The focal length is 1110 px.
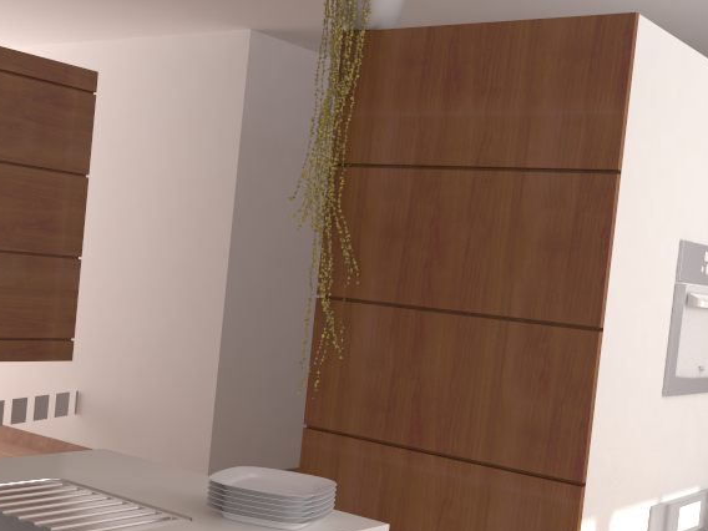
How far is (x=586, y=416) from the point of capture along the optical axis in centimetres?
287

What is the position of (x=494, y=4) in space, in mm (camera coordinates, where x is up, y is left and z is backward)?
(1130, -602, -4926)

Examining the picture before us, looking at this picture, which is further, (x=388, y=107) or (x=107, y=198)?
(x=107, y=198)

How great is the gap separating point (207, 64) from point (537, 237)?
136 inches

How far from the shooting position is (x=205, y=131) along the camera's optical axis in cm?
599

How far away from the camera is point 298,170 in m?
6.28

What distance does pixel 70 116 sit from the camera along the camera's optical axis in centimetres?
441

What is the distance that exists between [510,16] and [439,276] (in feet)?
7.70

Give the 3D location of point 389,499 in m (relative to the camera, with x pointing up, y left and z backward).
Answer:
(-0.67, -0.10, -3.18)

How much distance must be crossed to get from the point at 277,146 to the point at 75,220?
6.04ft

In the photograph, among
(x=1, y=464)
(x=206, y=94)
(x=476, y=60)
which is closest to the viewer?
(x=1, y=464)

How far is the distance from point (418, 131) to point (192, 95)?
3.10 metres

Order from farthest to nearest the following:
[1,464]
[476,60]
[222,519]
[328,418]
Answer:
1. [328,418]
2. [476,60]
3. [1,464]
4. [222,519]

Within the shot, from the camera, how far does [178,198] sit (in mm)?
6068

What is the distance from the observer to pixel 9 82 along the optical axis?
4.16 metres

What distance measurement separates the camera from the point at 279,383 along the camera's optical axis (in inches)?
248

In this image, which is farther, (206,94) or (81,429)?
(81,429)

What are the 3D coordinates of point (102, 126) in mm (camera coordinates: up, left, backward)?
(818, 1477, -6451)

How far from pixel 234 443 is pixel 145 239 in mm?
1255

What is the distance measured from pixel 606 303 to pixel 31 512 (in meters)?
1.58

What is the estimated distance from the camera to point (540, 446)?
9.62 feet

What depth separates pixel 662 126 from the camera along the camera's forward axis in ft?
10.1

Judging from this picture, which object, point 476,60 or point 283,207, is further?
point 283,207
